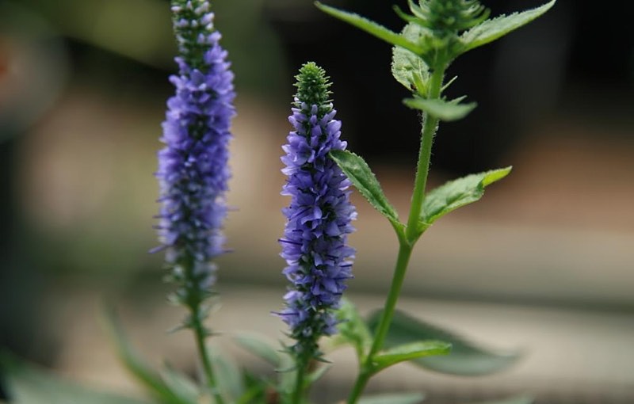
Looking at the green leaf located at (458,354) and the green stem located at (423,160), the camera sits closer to the green stem.
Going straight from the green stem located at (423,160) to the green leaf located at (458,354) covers 12 centimeters.
